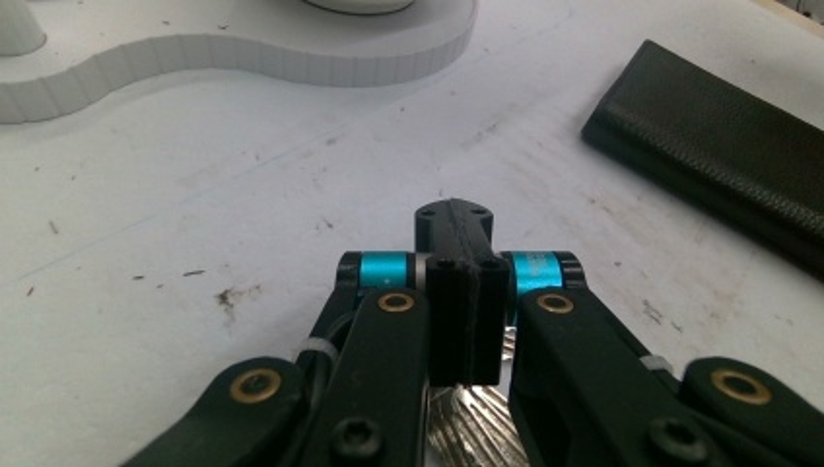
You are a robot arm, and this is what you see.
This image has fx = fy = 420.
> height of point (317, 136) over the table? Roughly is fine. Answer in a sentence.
Its height is 0 millimetres.
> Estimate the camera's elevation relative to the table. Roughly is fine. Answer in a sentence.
The camera is at 124 millimetres.
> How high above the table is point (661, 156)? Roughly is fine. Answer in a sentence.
It's 16 millimetres up.
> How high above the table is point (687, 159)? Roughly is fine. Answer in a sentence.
Its height is 18 millimetres.
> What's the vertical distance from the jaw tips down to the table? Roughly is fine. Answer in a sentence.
The tips are 30 millimetres up.
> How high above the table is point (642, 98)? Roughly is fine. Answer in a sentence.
Its height is 20 millimetres.
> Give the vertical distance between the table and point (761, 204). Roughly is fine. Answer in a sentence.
It's 17 millimetres up.
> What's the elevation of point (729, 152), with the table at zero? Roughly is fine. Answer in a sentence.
It's 19 millimetres up.
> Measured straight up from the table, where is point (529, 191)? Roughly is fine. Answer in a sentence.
It's 0 millimetres up.
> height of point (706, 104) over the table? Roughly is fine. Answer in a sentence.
Its height is 19 millimetres.
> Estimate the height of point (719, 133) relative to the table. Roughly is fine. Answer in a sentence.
It's 19 millimetres up.
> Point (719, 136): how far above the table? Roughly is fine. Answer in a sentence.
It's 20 millimetres up.
